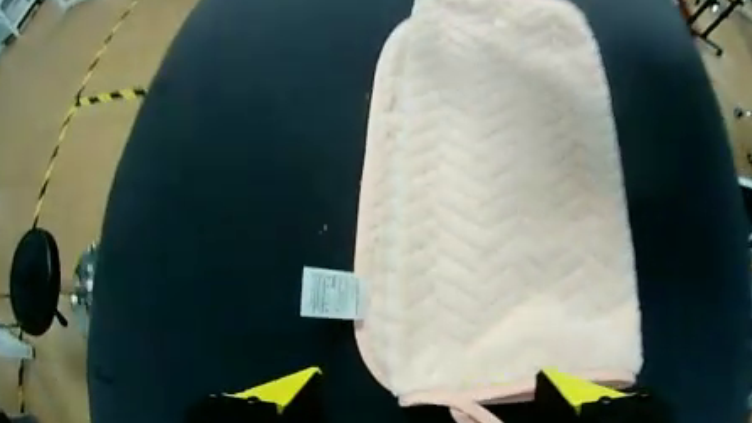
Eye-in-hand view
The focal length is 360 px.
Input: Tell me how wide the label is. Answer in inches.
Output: about 1.5 in
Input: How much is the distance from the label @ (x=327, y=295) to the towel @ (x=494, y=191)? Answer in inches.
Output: about 5.2 in
